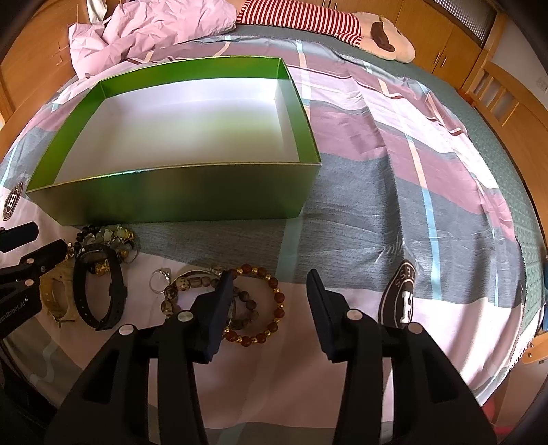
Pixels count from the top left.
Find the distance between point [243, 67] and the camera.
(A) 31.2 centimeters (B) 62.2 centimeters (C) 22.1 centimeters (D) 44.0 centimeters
(C) 22.1 centimeters
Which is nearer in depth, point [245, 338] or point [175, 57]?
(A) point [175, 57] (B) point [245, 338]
(B) point [245, 338]
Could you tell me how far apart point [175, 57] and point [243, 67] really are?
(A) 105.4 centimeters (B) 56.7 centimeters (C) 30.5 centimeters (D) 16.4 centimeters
(C) 30.5 centimeters
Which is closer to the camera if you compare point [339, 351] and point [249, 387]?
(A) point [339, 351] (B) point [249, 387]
(A) point [339, 351]
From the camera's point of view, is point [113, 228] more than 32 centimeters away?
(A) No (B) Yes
(A) No
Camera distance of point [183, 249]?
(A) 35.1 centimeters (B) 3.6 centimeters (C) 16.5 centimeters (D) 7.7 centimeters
(C) 16.5 centimeters
